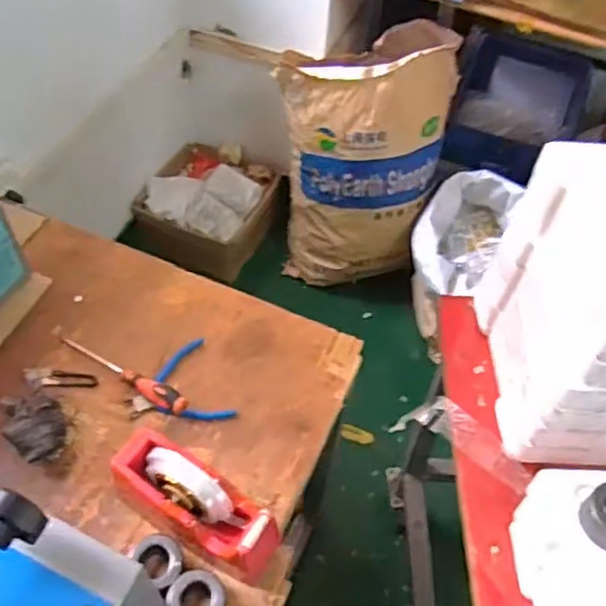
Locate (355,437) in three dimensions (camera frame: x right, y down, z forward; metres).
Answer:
(0.129, 0.328, 1.567)

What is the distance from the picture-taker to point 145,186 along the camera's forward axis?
174.1 centimetres

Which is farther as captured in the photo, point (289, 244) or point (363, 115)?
point (289, 244)

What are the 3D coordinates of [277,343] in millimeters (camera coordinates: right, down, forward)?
(-38, 61, 951)

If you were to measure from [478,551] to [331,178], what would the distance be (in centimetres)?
99.4

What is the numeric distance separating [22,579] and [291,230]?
52.39 inches

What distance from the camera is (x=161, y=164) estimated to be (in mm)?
1764

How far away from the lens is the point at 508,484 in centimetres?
80.3

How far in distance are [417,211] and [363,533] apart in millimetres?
780

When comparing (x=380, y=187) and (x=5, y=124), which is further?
(x=380, y=187)

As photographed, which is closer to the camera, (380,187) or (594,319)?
(594,319)

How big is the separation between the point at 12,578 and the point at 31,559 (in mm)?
20

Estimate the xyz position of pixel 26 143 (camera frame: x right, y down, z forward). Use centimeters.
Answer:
(-56.2, -32.4, 130.4)

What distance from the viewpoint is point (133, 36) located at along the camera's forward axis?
57.29 inches

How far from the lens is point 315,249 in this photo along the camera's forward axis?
172.7 centimetres

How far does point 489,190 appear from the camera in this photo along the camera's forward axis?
5.162 ft

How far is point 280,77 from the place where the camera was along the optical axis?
142.5cm

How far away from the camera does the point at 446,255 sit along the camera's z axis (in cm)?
160.7

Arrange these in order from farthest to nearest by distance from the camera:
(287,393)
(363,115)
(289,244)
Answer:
(289,244) → (363,115) → (287,393)

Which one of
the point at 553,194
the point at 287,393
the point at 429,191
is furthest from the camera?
the point at 429,191

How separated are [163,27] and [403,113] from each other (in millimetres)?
607

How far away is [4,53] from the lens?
118.4cm

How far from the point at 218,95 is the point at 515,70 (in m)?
1.166
